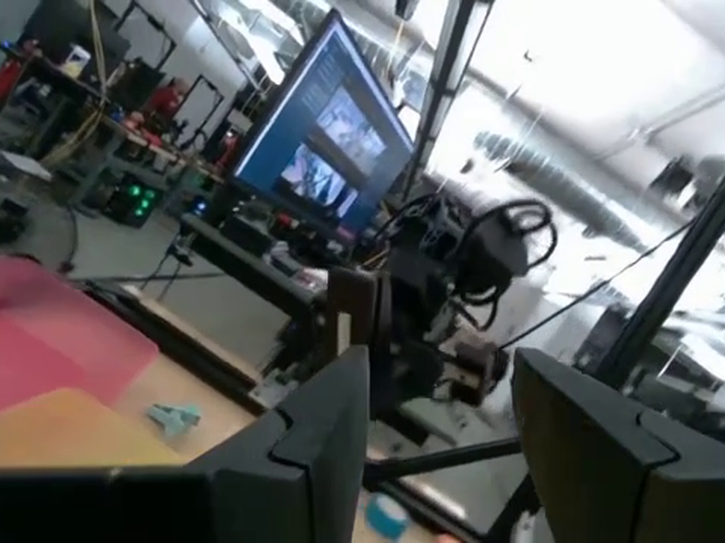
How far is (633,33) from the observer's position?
2.89 meters

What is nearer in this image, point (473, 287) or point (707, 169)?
point (473, 287)

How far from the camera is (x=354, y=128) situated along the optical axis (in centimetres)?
128.4

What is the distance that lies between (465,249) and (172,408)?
1.248 feet

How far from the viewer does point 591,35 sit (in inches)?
121.69

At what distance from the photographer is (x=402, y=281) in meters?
0.43

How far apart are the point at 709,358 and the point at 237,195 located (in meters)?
4.92

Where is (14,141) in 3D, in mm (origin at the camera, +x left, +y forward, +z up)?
(2751, 4024, 1034)

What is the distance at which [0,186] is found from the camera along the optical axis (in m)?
2.25

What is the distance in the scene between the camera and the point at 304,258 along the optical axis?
53.45 inches

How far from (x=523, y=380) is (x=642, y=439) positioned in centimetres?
3.4

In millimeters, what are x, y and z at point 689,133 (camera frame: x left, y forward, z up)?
(-2261, 3236, 956)

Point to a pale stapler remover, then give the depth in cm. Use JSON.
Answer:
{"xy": [177, 417], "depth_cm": 55.5}

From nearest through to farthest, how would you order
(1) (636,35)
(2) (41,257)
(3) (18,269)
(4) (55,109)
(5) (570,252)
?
(3) (18,269) < (2) (41,257) < (1) (636,35) < (4) (55,109) < (5) (570,252)

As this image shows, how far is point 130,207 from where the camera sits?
4678 millimetres

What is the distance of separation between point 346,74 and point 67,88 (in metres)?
3.66

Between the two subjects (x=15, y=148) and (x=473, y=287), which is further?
(x=15, y=148)

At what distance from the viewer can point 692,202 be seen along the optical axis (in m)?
3.52
